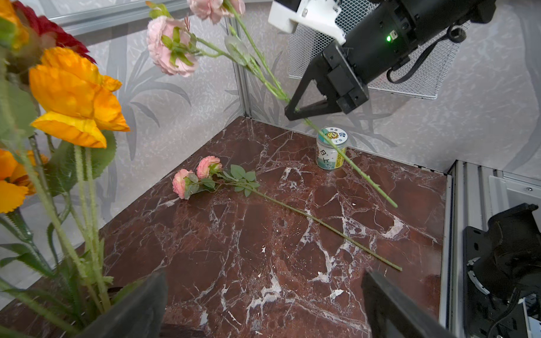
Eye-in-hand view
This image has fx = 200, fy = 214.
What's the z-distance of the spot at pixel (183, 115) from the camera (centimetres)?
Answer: Maybe 65 cm.
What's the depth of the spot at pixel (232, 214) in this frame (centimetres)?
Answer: The depth is 50 cm.
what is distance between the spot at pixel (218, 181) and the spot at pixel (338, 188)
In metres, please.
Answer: Approximately 0.33 m.
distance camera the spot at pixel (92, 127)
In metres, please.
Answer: The camera is 0.15 m from the spot at pixel (92, 127).
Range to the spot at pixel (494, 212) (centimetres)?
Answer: I'd estimate 46 cm.
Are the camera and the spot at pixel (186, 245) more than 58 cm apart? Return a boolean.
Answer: false
